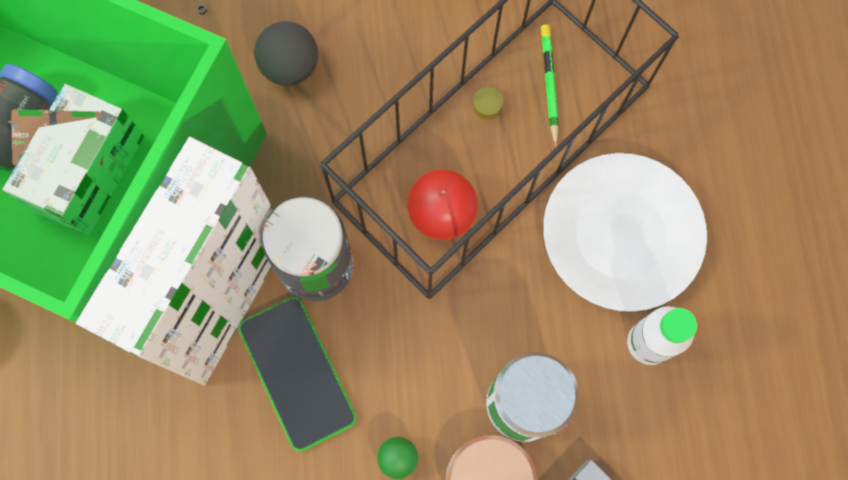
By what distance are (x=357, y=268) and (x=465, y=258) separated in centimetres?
11.1

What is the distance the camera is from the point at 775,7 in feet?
3.378

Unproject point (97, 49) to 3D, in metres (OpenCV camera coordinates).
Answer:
(-0.328, -0.192, 0.935)

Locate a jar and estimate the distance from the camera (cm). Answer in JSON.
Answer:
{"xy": [19, 97], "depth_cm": 92.9}

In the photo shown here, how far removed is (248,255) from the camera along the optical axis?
853 mm

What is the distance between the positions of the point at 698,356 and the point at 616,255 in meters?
0.129

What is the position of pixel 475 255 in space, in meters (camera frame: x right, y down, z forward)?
(0.053, 0.016, 0.952)

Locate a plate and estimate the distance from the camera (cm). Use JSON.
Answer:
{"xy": [625, 232], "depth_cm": 96.0}

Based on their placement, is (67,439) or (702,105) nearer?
(67,439)

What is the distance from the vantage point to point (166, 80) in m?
0.930

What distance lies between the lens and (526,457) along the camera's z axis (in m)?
0.873

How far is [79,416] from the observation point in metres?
0.913

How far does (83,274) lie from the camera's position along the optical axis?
0.725 meters

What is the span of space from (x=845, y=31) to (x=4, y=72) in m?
0.894

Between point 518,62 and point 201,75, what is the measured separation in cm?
38.1

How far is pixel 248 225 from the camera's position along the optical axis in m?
0.810

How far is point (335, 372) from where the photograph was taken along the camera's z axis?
36.18 inches

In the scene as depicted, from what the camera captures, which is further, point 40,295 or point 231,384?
point 231,384

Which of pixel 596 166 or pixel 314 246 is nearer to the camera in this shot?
pixel 314 246
